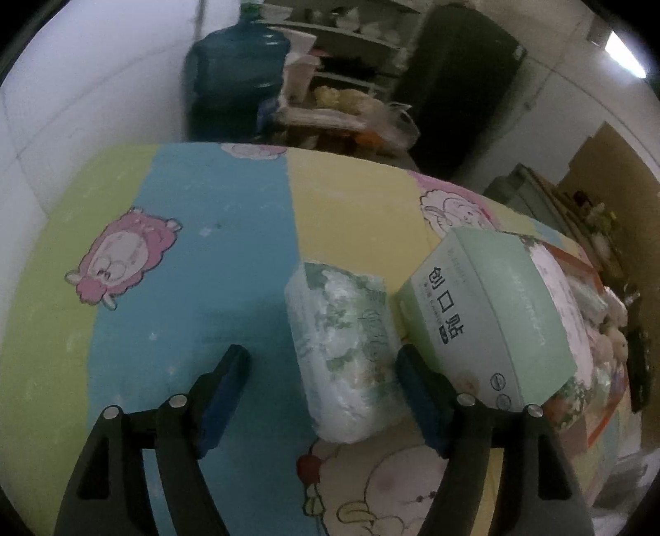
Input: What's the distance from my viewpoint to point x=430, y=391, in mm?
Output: 78 millimetres.
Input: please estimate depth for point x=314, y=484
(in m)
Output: 0.088 metres.
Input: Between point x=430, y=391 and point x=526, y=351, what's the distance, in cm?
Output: 4.3 centimetres.
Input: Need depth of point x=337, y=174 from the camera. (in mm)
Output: 204 millimetres.
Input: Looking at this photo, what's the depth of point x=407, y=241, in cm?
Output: 18.1 centimetres.
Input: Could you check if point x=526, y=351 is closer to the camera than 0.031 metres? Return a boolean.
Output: False
